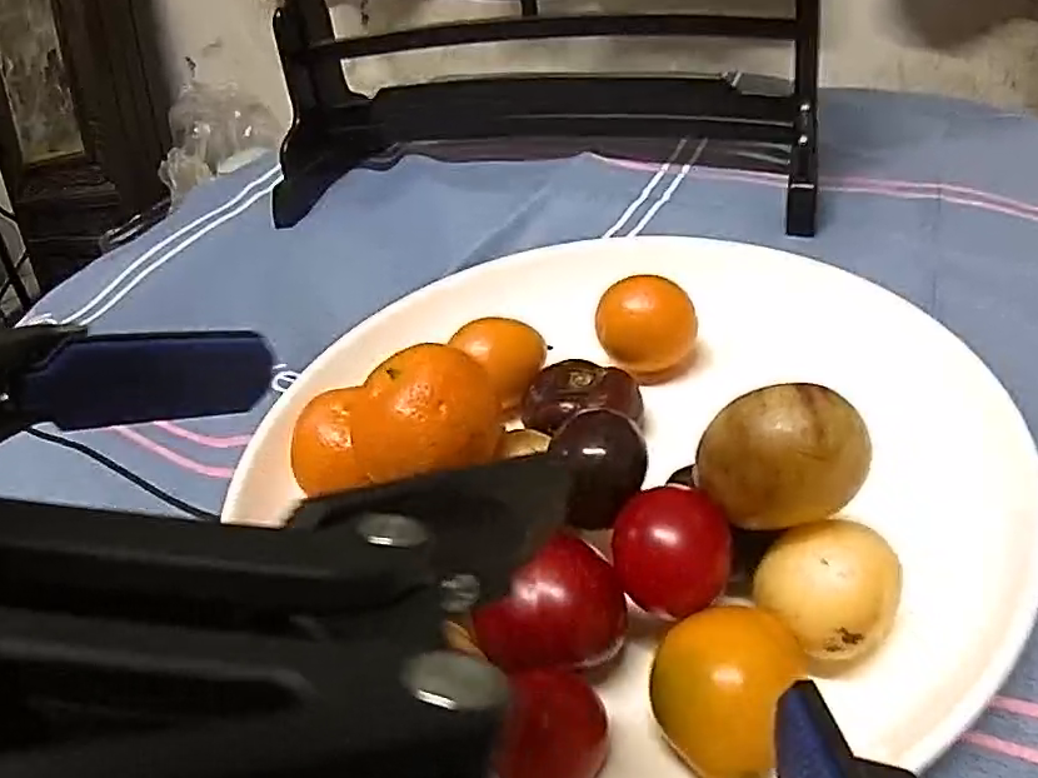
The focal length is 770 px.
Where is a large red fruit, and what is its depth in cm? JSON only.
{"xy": [562, 616], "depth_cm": 18.1}
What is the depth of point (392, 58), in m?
1.12
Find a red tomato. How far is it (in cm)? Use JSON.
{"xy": [673, 537], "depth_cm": 18.2}
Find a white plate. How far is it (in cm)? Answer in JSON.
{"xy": [958, 497], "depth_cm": 22.2}
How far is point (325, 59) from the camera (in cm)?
44.9
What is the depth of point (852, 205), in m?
0.40
